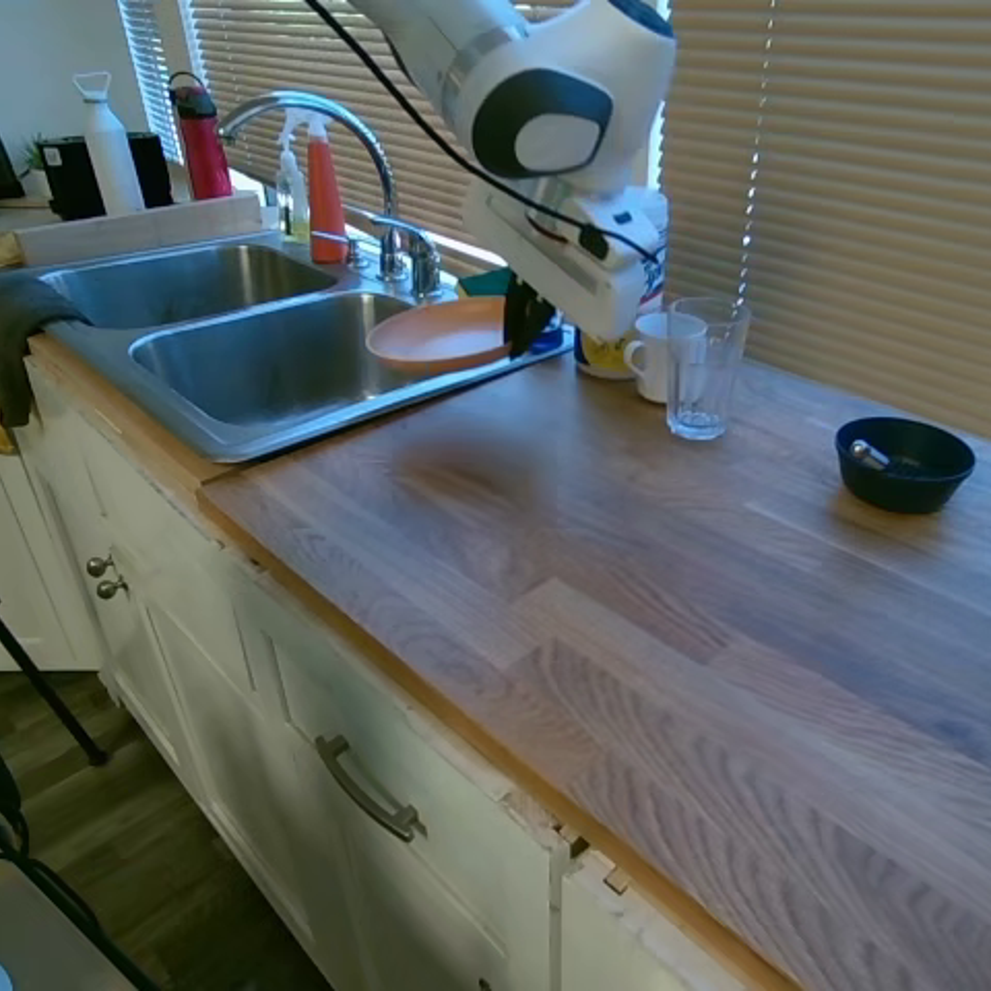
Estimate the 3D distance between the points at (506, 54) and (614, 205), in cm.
16.2
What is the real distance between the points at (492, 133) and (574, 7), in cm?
10.8
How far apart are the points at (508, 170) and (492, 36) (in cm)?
8.5
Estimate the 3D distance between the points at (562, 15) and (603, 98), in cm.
6.0
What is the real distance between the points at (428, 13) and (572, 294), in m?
0.242
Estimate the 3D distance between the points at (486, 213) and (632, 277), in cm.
16.4
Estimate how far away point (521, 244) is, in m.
0.740
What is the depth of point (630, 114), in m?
0.607
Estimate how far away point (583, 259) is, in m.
0.686
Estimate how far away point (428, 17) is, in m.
0.582
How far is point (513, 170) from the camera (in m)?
0.582
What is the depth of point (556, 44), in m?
0.552
